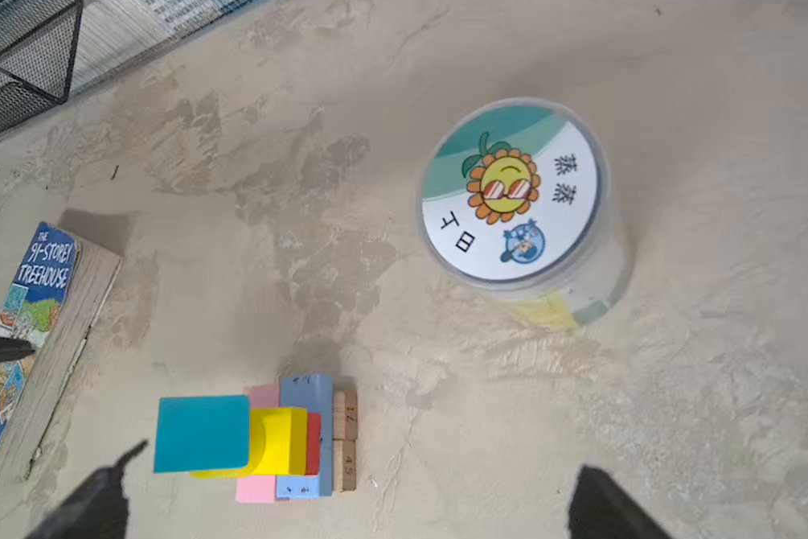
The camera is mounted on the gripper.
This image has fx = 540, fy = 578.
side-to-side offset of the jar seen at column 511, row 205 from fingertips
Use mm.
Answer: Right 71 mm
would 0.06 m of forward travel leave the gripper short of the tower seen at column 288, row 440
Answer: Yes
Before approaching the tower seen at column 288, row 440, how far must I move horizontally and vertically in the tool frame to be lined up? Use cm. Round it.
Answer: Left 3 cm and down 14 cm
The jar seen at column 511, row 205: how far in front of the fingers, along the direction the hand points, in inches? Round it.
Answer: 5 in
